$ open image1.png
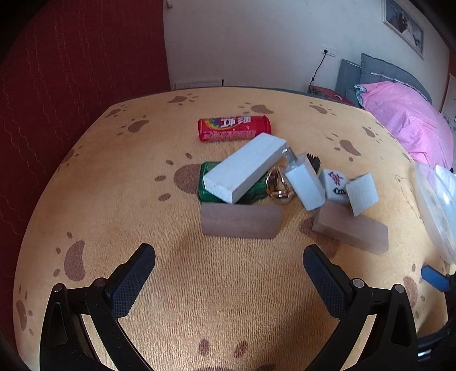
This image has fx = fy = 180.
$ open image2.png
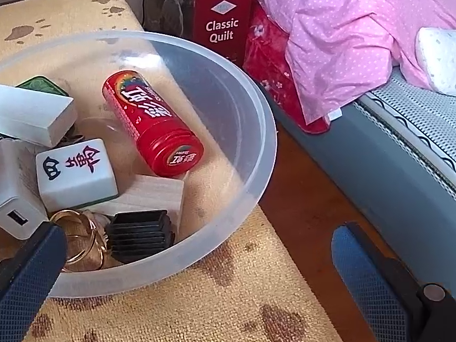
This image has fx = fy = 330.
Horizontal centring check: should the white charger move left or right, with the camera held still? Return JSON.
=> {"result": "right"}
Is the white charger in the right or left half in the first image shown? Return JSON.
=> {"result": "right"}
